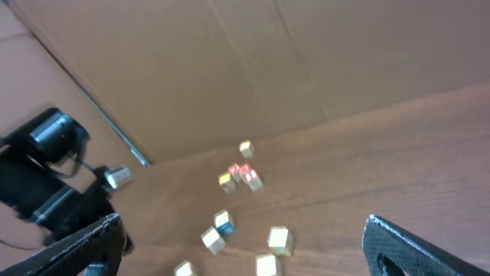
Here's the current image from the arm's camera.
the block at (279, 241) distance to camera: 402 mm.
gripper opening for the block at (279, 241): 42 mm.
